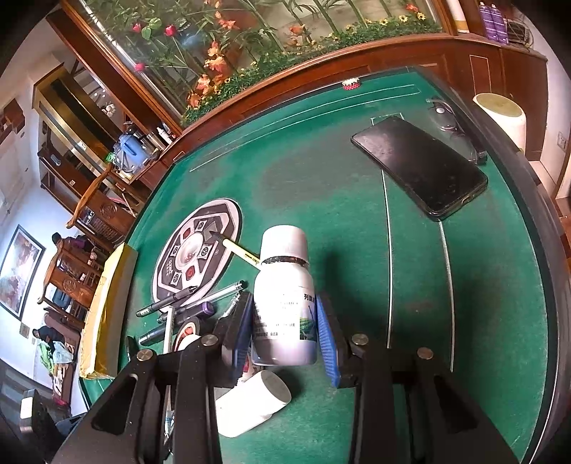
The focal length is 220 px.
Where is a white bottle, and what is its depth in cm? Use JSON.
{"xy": [284, 300], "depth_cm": 9.4}
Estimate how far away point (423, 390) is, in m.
0.044
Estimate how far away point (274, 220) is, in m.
0.228
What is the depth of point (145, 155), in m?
1.443
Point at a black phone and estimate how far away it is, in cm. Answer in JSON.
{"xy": [418, 166], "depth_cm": 16.4}
